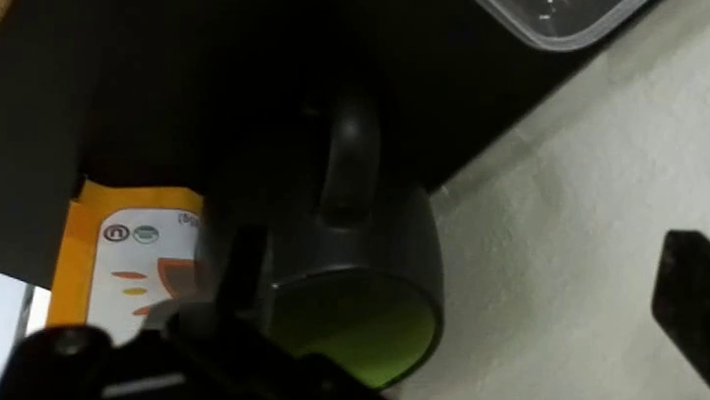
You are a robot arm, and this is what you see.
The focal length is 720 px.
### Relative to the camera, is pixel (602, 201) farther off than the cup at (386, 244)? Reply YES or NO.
YES

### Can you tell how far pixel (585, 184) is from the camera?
36.0cm

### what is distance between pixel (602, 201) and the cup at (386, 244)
12.9cm

